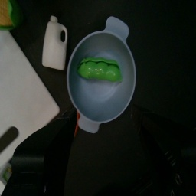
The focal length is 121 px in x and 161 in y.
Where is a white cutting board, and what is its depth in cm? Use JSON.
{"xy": [20, 88], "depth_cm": 25.1}
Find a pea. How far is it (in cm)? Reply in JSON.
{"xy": [99, 70], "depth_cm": 22.9}
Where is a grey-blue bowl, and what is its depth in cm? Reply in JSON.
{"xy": [122, 100], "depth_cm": 24.9}
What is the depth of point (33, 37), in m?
0.235
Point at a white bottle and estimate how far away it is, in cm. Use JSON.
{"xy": [56, 42], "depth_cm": 21.7}
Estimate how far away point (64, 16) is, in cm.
23.4
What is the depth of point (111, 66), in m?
0.235
